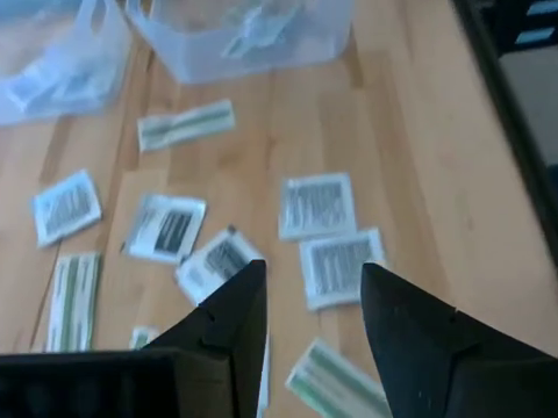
tell me up or down in the wrist image to point at the green strip at (317,355)
down

How far left or right should I steer the arm to line up with the green-and-white strip at (77,267) in centimeters? Count right as positive.
-17.3

how far ahead along the gripper direction is the green strip at (317,355)
[centimeters]
9.5

Moving forward 7 centimeters along where it's aimed, does the hand stay short of the green-and-white strip at (77,267)? (Y/N)
Y

